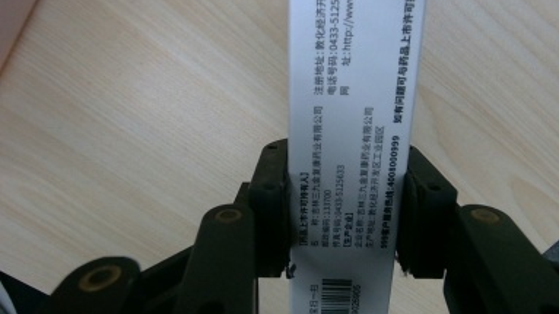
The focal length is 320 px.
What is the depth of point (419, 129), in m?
0.184
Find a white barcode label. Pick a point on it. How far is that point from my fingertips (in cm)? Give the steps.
Where the fingertips would meet: pixel (333, 162), depth ≈ 11.2 cm
White barcode label: pixel (355, 8), depth ≈ 7.0 cm
Forward = object depth − fingertip depth = 7.0 − 11.2 = -4.2 cm
Right of the fingertips ≈ 0.2 cm
Down from the fingertips ≈ -3.7 cm
Total distance = √(forward² + right² + down²) = √((-4.2)² + 0.2² + (-3.7)²) = 5.6 cm
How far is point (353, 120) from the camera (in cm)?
7.9
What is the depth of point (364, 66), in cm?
7.5
